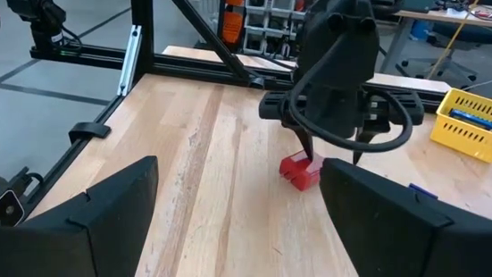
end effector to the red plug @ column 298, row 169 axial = 9.8 in
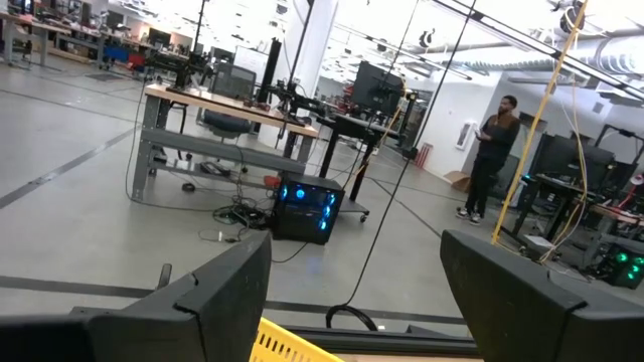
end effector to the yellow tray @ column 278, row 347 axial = 5.6 in
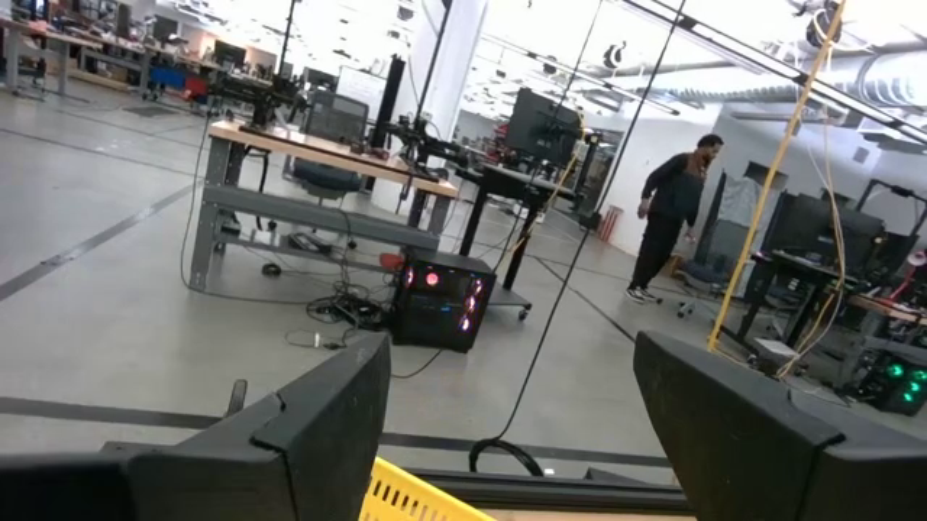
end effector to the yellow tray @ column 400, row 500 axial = 5.6 in
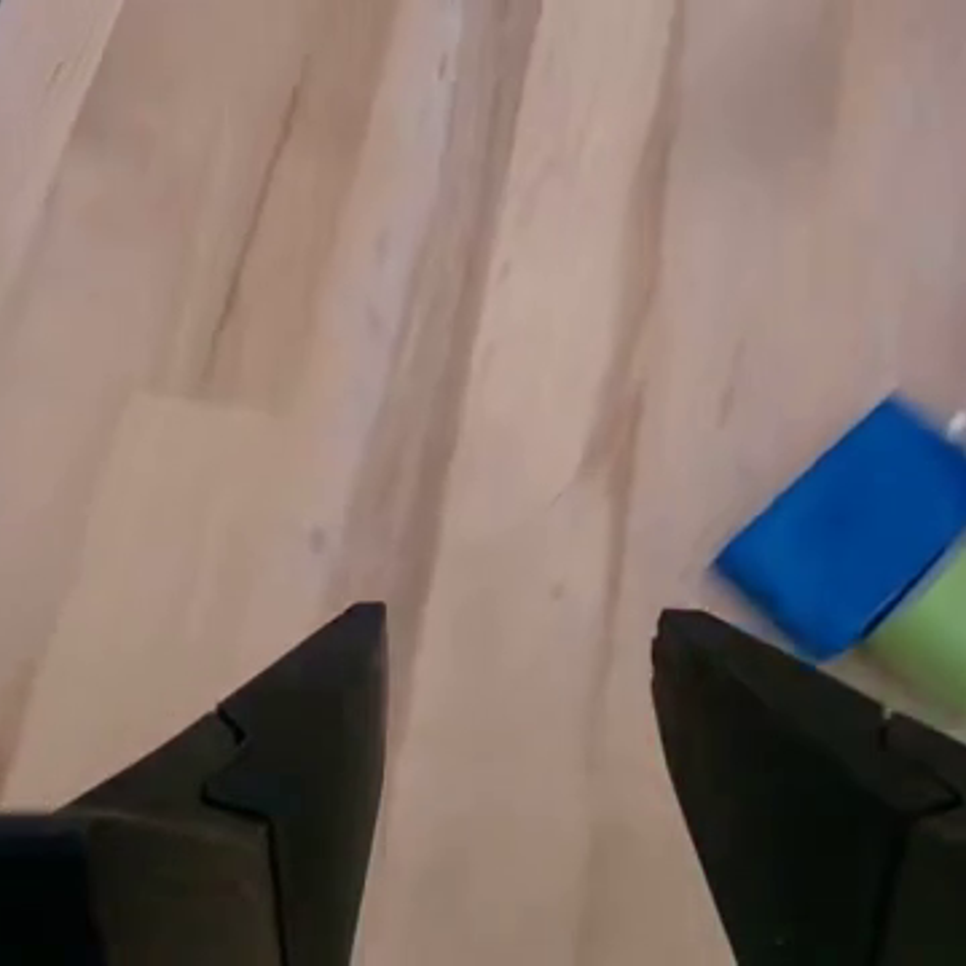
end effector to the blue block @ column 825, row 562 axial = 3.3 in
